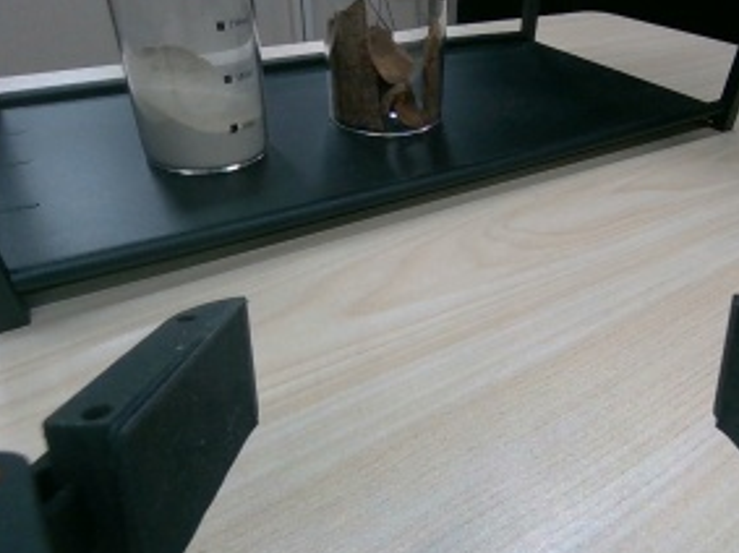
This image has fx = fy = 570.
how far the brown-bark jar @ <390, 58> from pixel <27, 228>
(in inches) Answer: approximately 6.9 inches
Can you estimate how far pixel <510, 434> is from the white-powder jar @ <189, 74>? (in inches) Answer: approximately 7.5 inches
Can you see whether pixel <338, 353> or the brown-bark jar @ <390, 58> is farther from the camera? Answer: the brown-bark jar @ <390, 58>
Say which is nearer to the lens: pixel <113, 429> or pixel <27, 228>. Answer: pixel <113, 429>
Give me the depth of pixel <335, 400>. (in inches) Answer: approximately 6.7 inches
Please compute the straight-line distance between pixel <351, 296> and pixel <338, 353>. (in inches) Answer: approximately 1.2 inches
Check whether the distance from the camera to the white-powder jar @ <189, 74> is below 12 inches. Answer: yep
